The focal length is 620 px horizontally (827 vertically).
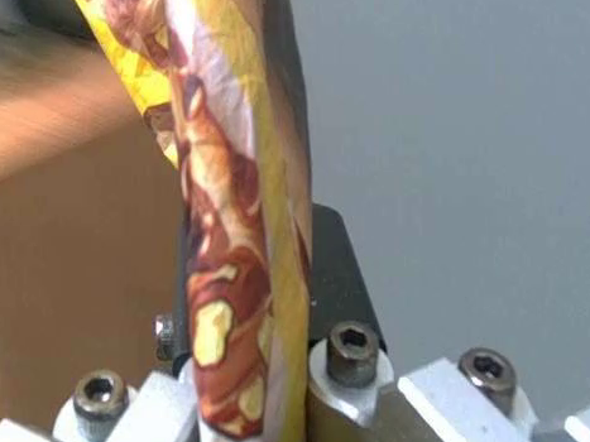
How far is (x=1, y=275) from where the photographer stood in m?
0.547

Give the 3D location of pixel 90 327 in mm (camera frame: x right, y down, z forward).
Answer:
(-227, 89, 658)

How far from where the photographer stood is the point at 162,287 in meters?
0.736

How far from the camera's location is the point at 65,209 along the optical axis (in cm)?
59.6

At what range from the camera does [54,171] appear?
576mm

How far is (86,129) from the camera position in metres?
0.599

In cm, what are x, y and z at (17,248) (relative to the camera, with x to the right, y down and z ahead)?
(-26.7, 2.0, 55.6)

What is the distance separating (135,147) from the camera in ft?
2.171

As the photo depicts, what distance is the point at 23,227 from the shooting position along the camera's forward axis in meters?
0.558

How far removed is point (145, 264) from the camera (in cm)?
71.2

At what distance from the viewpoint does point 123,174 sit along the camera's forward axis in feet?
2.145
